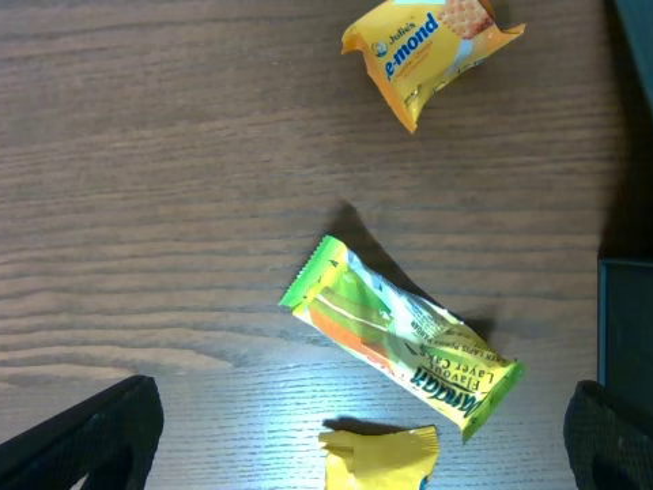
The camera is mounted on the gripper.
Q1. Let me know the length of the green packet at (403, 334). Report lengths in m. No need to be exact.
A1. about 0.12 m

